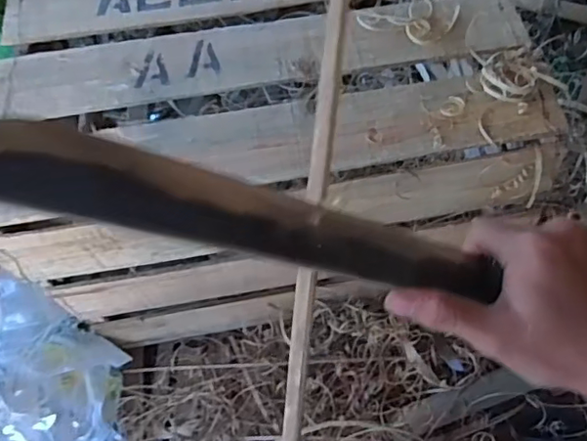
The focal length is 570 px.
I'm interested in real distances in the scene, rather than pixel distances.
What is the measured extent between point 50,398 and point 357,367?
38.8cm

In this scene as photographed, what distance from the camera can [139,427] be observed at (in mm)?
796

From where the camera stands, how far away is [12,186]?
23.8cm

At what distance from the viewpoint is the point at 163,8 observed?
691 millimetres

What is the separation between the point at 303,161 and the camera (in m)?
0.552

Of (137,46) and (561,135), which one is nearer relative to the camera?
(561,135)

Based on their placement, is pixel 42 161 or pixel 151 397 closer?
pixel 42 161

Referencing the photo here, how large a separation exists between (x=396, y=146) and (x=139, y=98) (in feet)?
0.910

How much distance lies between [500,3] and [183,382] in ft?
2.108

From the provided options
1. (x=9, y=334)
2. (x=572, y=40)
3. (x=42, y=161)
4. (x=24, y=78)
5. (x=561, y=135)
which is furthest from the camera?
(x=572, y=40)

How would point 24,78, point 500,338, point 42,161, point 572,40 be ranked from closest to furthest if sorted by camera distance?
point 42,161
point 500,338
point 24,78
point 572,40

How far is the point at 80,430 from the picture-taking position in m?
0.745

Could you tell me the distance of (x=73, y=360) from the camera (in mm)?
749

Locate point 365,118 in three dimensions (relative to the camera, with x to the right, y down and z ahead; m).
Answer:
(0.074, -0.102, 0.571)

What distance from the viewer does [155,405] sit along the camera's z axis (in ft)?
2.648

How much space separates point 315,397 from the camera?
0.740 meters

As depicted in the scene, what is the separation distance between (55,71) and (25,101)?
4.6cm

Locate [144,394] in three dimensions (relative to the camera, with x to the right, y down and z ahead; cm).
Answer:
(-20.8, 24.6, 81.7)

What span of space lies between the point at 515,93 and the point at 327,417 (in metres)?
0.458

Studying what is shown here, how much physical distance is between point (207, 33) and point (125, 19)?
104 millimetres

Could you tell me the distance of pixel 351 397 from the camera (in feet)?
2.382

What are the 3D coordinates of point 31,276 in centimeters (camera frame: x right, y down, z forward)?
(-27.9, 6.1, 63.8)

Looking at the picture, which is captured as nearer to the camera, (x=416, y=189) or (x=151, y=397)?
(x=416, y=189)
